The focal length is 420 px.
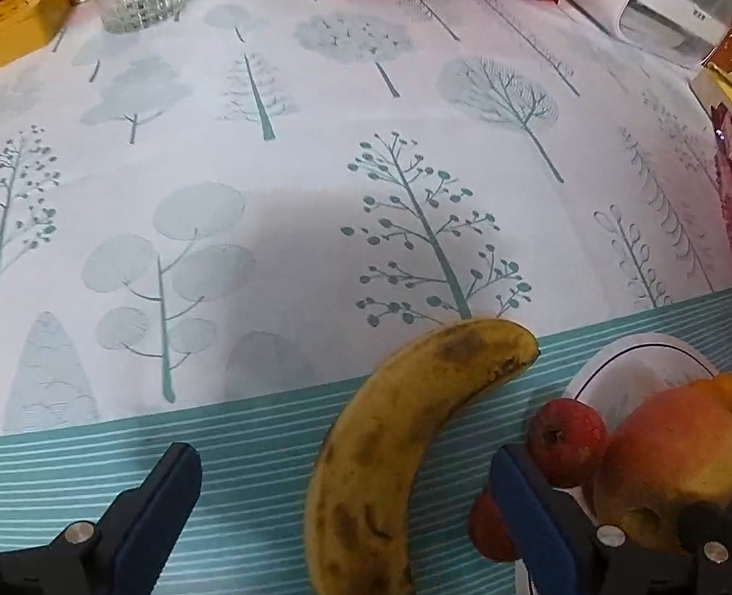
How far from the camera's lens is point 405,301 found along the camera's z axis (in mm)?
176

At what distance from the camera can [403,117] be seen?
0.745 ft

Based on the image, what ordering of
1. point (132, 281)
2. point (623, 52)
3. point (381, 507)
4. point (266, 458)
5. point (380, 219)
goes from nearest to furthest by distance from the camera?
point (381, 507) < point (266, 458) < point (132, 281) < point (380, 219) < point (623, 52)

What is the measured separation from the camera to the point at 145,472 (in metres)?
0.130

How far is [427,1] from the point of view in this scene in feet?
1.031

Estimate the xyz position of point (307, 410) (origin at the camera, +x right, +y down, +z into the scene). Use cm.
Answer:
(-2.2, 4.2, 15.1)

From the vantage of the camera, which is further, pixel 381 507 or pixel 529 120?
pixel 529 120

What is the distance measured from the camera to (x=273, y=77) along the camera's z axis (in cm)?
23.1

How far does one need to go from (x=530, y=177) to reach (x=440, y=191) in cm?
6.3

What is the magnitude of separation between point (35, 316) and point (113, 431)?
0.072 metres

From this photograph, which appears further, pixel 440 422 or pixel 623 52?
pixel 623 52

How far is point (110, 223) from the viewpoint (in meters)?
0.173

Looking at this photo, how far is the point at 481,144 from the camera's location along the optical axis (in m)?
0.227

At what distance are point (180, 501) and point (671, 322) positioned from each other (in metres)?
0.259

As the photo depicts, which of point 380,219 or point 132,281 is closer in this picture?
point 132,281

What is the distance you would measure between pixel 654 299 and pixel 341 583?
0.224 m

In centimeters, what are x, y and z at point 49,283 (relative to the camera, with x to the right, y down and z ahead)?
(-15.0, -1.1, 15.5)

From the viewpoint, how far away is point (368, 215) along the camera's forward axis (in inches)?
7.56

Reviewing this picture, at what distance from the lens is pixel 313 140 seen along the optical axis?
20.9 cm

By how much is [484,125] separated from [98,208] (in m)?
0.225

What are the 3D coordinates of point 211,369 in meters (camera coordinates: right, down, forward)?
(-0.060, 0.027, 0.152)

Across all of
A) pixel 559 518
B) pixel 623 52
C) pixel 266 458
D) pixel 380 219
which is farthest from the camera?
pixel 623 52

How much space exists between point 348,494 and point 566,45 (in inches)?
17.14
